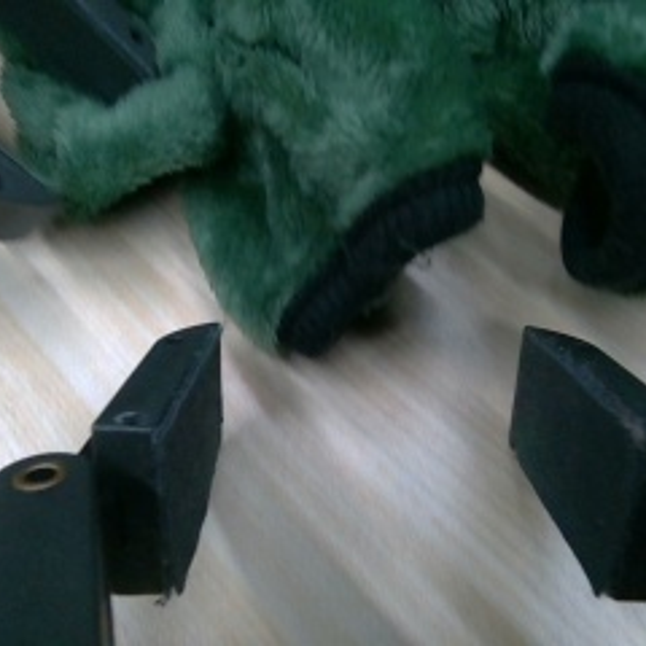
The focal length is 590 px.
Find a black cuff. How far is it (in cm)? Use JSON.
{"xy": [432, 208], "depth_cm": 9.4}
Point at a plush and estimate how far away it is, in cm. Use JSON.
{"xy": [305, 114], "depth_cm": 10.0}
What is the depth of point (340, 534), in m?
0.102
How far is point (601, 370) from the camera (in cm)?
7.7
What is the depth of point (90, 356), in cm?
12.0
